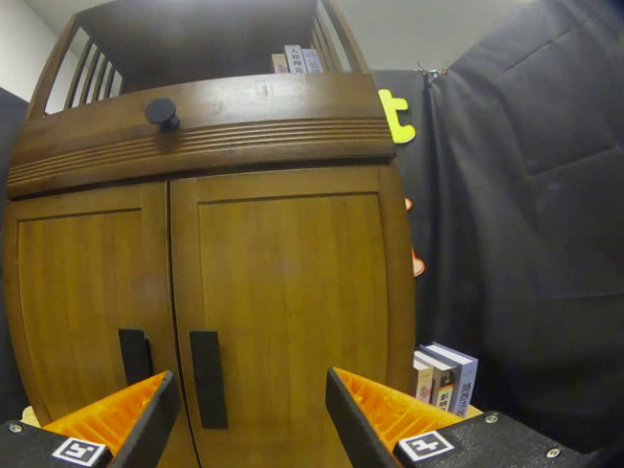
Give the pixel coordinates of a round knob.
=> (161,111)
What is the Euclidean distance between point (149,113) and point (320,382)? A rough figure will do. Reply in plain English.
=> Somewhere around 429 mm.
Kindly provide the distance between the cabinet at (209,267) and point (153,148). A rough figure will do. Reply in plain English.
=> 188 mm
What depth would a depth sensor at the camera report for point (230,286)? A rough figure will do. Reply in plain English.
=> Its depth is about 334 mm.
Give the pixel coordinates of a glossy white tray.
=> I can't tell, because I don't see any glossy white tray.
